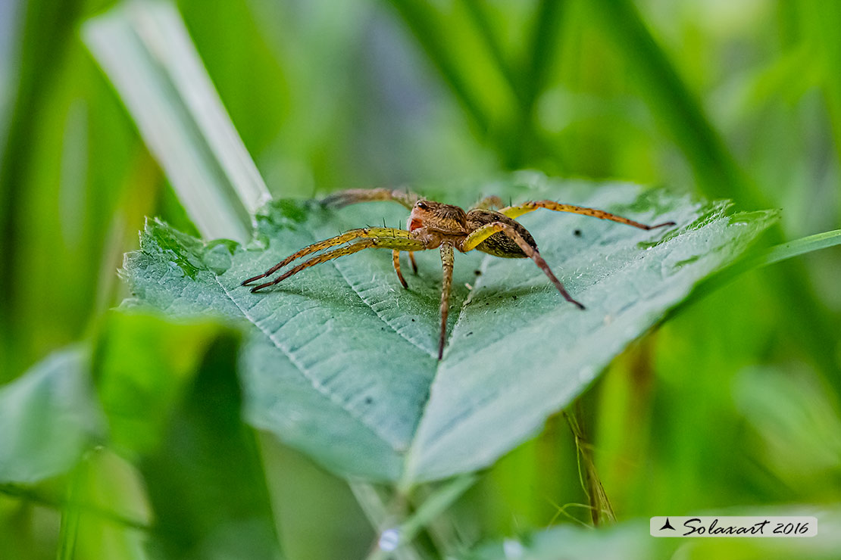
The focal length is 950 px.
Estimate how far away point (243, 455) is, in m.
0.08
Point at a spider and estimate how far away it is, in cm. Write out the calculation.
Location: (441, 236)
Endpoints: (242, 283), (673, 222)
Apparent size = √((673 − 242)² + (283 − 222)²) = 435 px
Real size ≈ 4.5 cm
Distance from the camera = focal length × real size ÷ apparent size = 950 × 4.5 ÷ 435 = 9.8 cm
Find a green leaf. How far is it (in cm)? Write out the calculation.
Location: (385, 331)
Endpoints: (128, 301), (773, 216)
Apparent size = √((773 − 128)² + (301 − 216)²) = 651 px
Real size ≈ 5.3 cm
Distance from the camera = focal length × real size ÷ apparent size = 950 × 5.3 ÷ 651 = 7.7 cm
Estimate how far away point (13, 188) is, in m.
0.13
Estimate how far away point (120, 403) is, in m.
0.08
